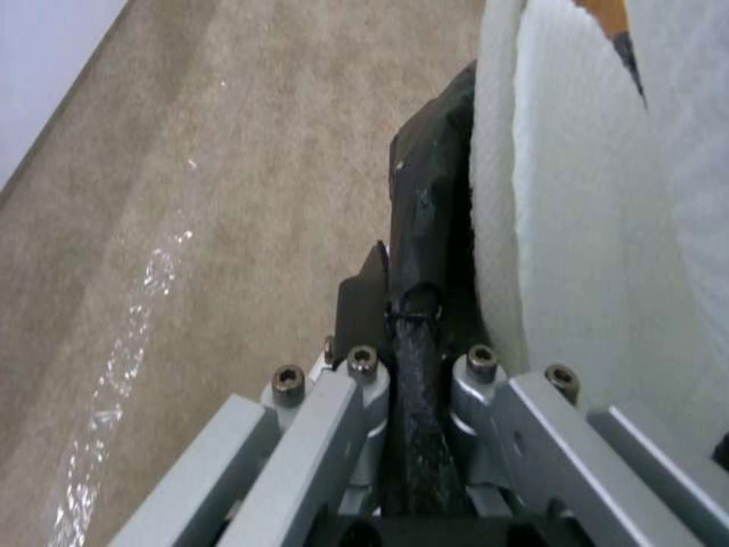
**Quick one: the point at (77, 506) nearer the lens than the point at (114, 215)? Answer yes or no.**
yes

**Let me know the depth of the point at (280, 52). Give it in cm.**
I'd estimate 78 centimeters.

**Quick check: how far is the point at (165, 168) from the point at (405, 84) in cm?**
Approximately 51 centimeters.

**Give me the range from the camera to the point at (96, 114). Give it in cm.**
Looks like 61 centimeters.

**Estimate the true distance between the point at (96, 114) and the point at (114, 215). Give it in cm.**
The distance is about 16 centimeters.

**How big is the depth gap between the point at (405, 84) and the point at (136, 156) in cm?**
Roughly 24 centimeters.

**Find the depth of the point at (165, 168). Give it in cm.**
I'd estimate 60 centimeters.

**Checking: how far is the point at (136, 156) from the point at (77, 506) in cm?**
Close to 39 centimeters.

